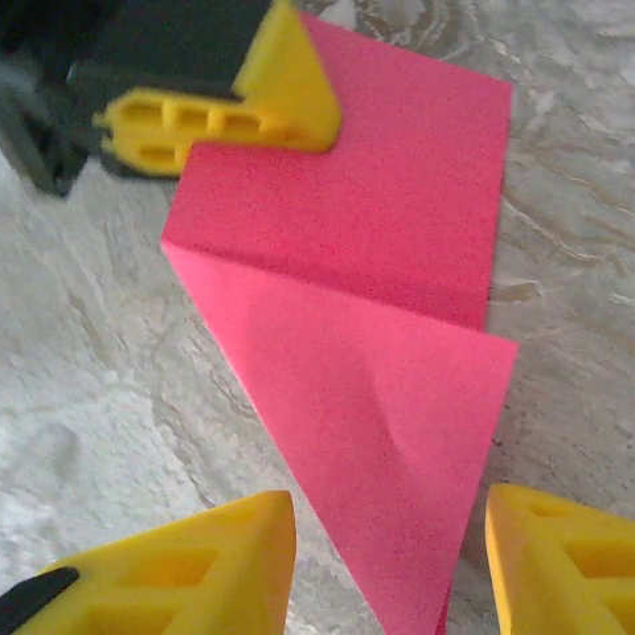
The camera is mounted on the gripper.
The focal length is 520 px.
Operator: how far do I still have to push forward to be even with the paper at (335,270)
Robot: The approach depth from the fingertips to the paper at (335,270) is about 7.5 cm.
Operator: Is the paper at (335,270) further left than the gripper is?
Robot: Yes
